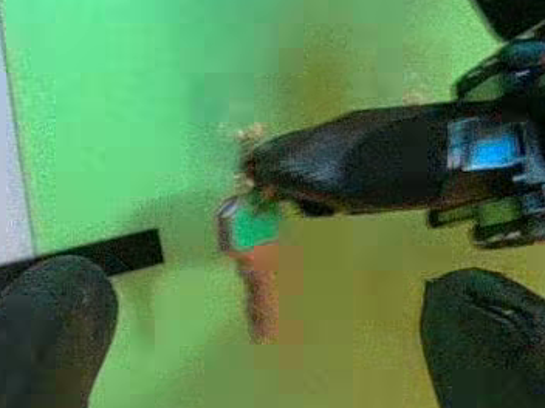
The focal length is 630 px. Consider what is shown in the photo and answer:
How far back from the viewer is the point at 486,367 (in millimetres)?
83

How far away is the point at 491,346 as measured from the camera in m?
0.083

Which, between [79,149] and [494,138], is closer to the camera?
[494,138]

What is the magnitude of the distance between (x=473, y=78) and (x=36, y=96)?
0.151m

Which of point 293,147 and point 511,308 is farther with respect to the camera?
point 293,147

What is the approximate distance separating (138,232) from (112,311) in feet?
0.537

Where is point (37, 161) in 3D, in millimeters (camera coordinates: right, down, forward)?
(-89, -16, 234)

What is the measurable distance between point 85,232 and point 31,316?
178mm

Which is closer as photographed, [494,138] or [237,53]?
[494,138]

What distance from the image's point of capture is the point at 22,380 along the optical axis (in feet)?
0.212

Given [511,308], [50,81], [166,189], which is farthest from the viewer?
[166,189]

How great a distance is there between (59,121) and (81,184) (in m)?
0.026

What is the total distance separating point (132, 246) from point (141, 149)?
0.135 ft

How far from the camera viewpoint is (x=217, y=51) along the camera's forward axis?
26.4 centimetres

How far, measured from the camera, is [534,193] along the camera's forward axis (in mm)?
196

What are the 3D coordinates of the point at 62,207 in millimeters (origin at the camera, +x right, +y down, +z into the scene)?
(-83, 2, 243)

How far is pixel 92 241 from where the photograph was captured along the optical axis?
252 mm

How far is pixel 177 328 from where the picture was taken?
0.282 metres

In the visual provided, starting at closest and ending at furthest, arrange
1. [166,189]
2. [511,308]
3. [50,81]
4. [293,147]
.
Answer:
[511,308]
[293,147]
[50,81]
[166,189]

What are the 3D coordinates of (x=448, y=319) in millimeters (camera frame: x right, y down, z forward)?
(26, 17, 97)

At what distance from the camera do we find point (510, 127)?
0.194 meters

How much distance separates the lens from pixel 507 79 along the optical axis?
0.650 feet

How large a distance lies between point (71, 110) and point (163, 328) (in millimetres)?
104
